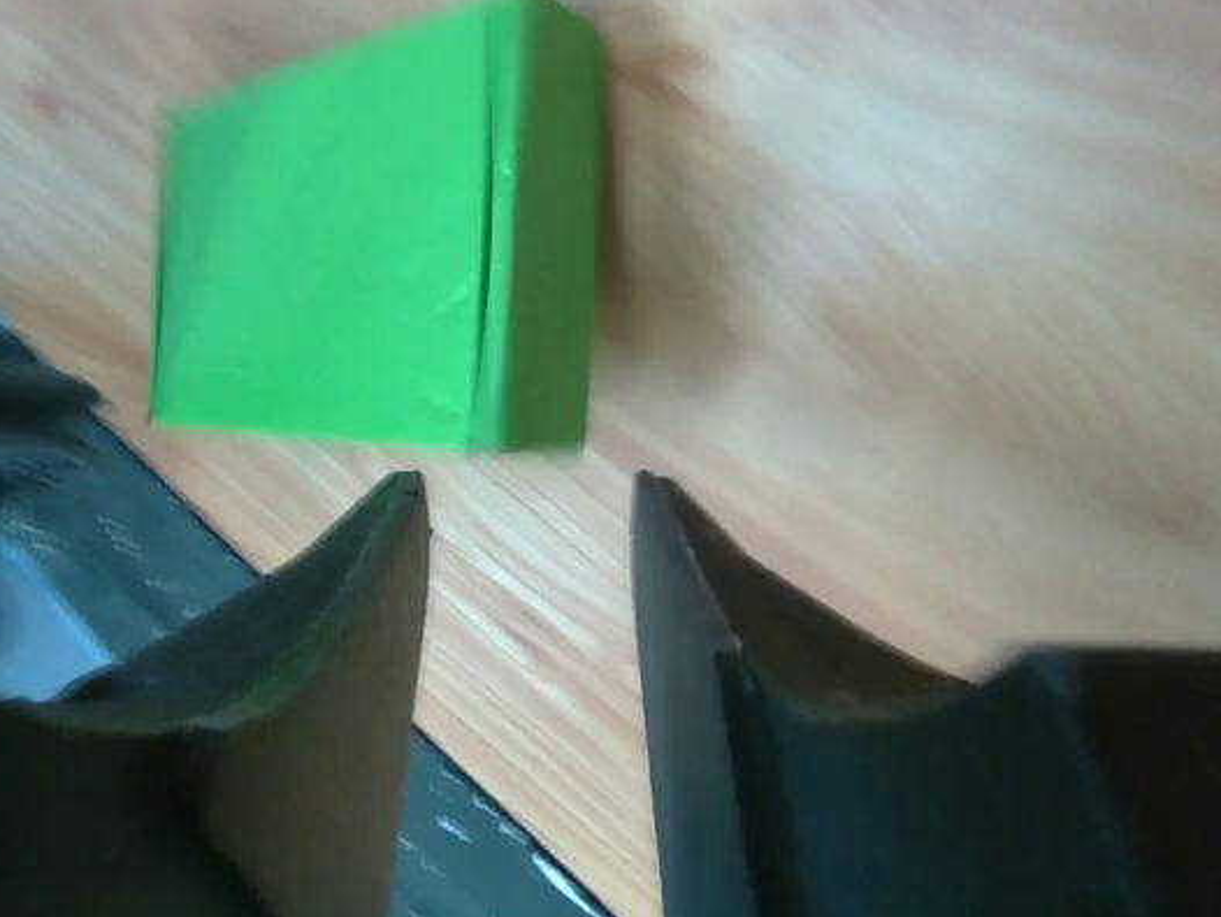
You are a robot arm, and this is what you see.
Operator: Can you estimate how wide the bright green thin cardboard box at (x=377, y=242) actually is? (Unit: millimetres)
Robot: Best guess: 80 mm.
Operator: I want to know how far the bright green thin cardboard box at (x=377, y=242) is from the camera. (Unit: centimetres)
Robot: Its depth is about 19.5 cm.
